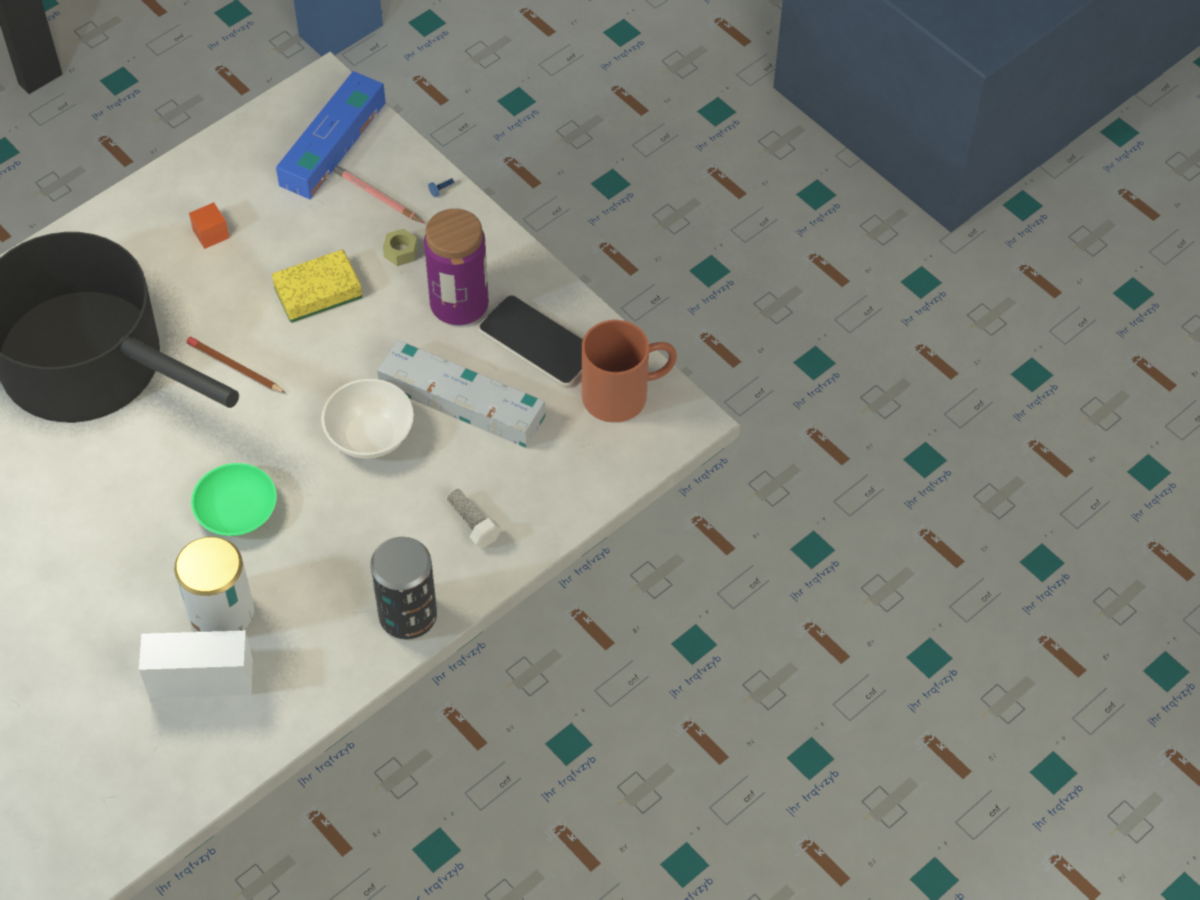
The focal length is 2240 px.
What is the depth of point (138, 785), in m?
2.396
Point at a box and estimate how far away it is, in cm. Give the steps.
Pixel: (331, 135)
Opposite edges: (313, 120), (349, 149)
Size in the image = √((349 - 313)² + (149 - 120)²) = 46 px
Real size ≈ 5.8 cm
Distance = focal length × real size / size in the image = 2240 × 5.8 / 46 = 282.4 cm
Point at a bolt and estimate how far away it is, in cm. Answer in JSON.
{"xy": [474, 519], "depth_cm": 255.4}
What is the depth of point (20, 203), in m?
3.693
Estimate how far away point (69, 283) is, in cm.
273.1
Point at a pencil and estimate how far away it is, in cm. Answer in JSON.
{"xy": [233, 364], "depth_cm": 268.4}
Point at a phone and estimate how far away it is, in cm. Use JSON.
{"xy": [535, 340], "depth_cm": 270.9}
